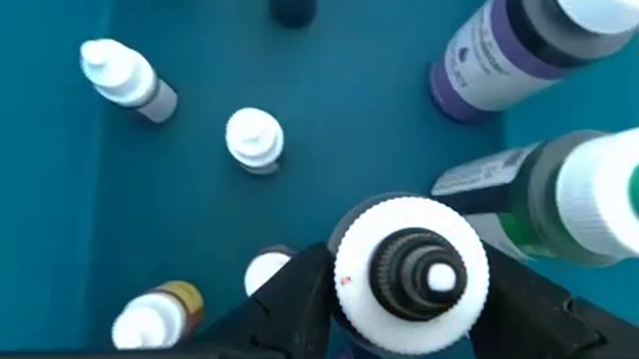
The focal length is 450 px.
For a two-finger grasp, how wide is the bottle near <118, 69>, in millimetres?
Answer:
18 mm
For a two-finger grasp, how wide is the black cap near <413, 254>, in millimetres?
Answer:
16 mm
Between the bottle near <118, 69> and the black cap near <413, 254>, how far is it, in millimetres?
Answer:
109 mm
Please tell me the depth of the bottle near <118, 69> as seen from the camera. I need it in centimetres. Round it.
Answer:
13 cm
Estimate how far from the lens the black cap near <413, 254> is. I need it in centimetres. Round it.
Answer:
7 cm
